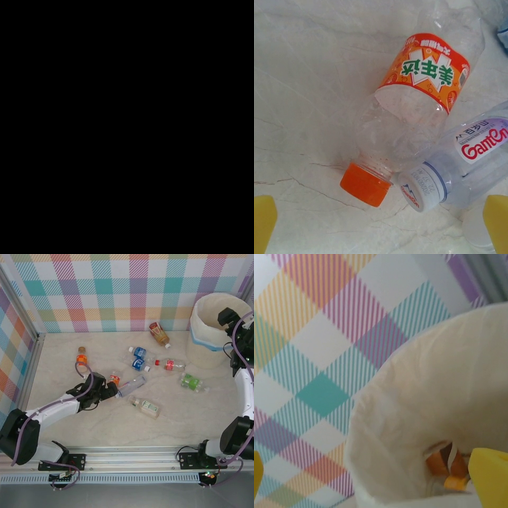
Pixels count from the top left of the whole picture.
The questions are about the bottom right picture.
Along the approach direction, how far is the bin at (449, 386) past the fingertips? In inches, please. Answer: 9.7
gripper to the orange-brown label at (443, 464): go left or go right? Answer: right
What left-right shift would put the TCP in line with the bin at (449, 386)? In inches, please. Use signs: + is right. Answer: +5.7
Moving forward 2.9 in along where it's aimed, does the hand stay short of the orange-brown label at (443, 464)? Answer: yes
